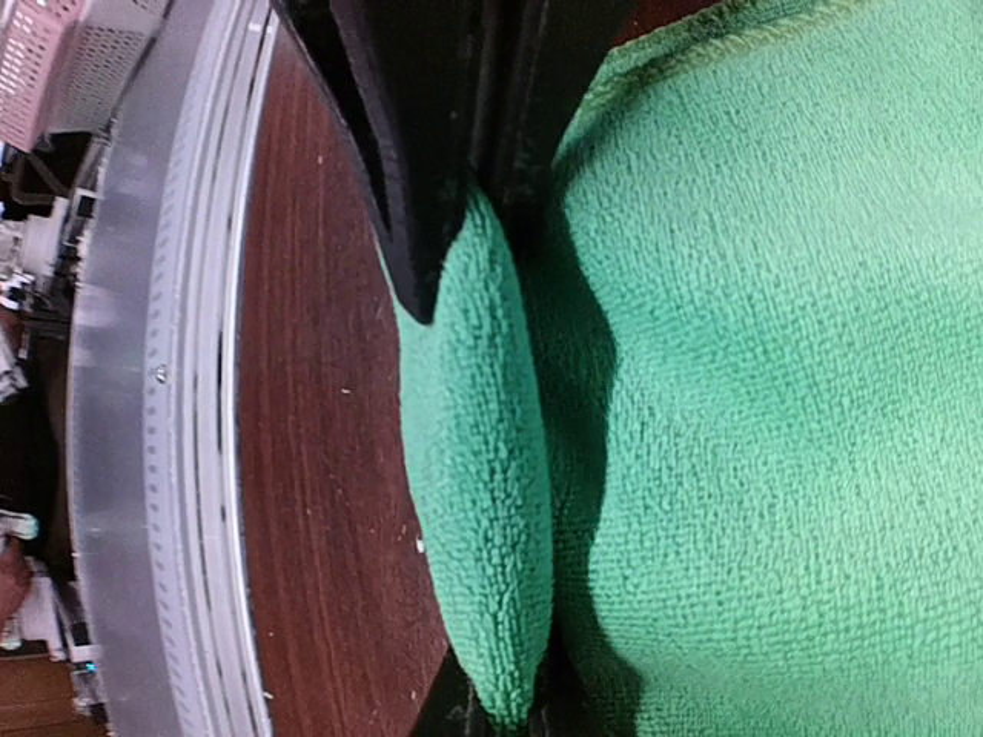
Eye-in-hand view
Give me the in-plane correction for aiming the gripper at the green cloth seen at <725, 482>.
Right: 3.0 cm / up: 4.6 cm.
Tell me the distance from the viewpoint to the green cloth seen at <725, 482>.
6.6 cm.
